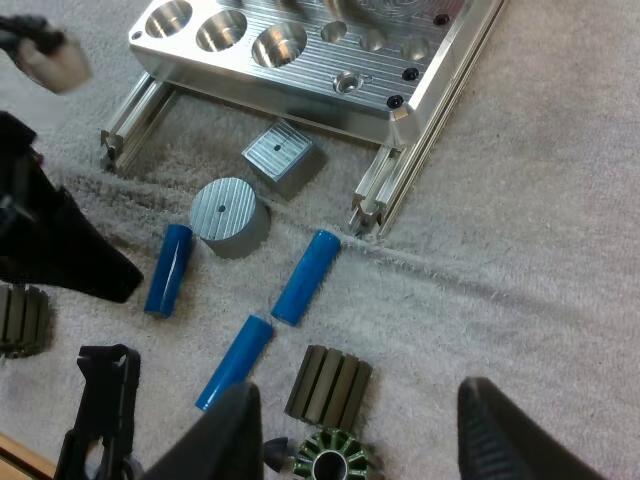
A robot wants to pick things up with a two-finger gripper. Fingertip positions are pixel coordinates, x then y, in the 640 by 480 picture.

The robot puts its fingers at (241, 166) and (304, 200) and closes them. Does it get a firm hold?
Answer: Yes

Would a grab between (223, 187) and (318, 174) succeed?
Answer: No

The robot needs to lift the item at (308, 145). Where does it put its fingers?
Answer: [[245, 164], [321, 182]]

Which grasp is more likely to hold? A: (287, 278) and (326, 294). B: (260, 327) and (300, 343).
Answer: A

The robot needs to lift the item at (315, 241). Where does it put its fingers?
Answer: [[285, 270], [334, 290]]

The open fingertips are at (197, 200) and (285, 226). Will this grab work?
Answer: Yes

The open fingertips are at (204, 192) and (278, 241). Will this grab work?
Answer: Yes

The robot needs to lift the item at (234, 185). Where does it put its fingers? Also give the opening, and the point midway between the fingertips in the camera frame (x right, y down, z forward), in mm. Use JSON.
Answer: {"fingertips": [[188, 265], [293, 211]], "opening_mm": 83, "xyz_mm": [-61, -8, 423]}

